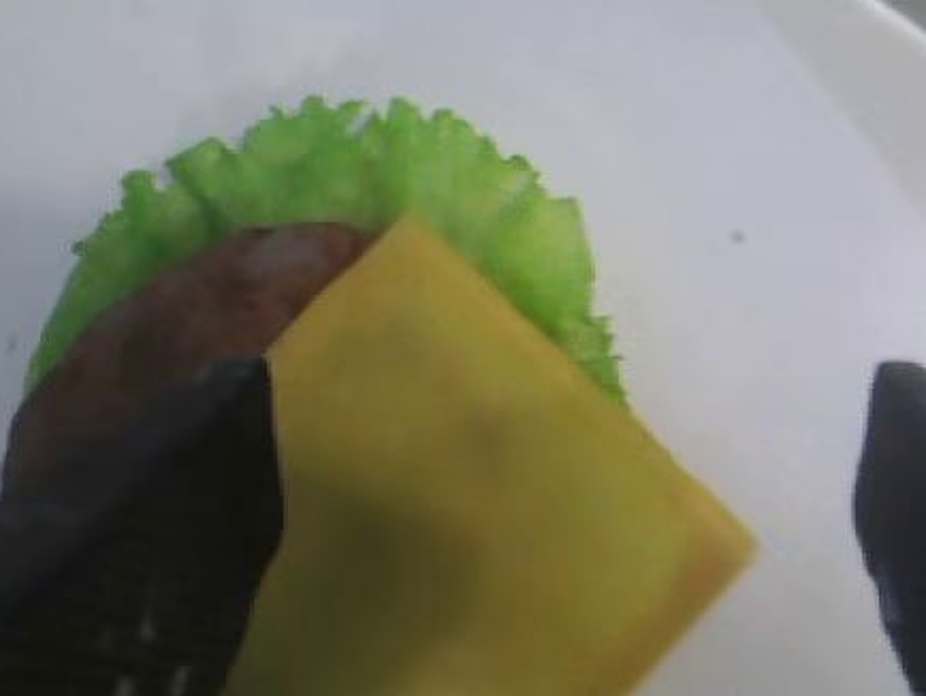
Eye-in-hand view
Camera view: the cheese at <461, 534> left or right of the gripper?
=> left
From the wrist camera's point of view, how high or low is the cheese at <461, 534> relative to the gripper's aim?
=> down by 3.9 cm
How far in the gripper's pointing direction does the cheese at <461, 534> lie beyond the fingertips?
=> 3.3 cm
